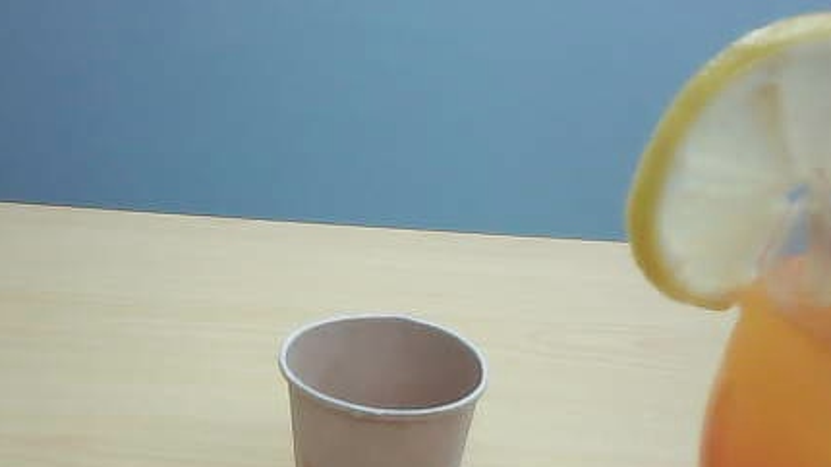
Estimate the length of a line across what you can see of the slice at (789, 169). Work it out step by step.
Physical span ~ 4.0 cm
Edge pixels: (789, 20), (789, 257)
Span in pixels = 257 - 20 = 237 px
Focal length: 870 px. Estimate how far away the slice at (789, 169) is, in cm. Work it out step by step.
Distance from the camera = focal length * physical span / span in pixels = 870 * 4.0 / 237 = 14.7 cm
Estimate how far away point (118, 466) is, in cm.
40.7
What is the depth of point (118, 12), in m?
0.66
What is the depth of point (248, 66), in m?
0.67
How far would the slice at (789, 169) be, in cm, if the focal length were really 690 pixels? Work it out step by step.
Distance from the camera = focal length * physical span / span in pixels = 690 * 4.0 / 237 = 11.6 cm
